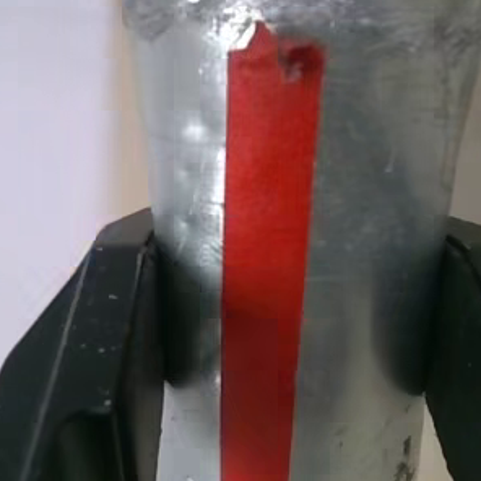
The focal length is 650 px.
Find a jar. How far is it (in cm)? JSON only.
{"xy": [298, 189], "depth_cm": 6.8}
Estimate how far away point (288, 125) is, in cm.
6.6
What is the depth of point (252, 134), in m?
0.067
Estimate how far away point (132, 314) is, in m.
0.069
